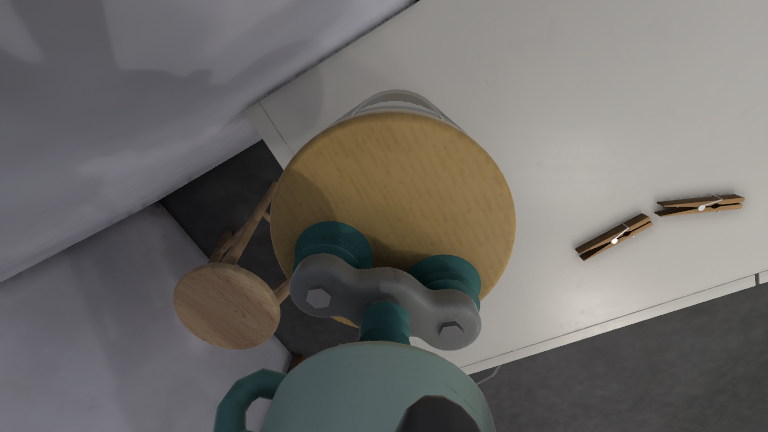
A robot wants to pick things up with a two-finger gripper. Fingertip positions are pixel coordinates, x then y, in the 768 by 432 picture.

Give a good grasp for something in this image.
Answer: [[603, 224], [616, 247]]

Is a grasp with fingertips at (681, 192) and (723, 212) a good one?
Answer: No

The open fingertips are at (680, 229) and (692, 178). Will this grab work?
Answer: Yes

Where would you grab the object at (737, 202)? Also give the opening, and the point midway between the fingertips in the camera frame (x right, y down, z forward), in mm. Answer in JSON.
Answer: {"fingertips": [[690, 219], [700, 187]], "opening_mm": 35, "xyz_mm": [308, -12, 308]}

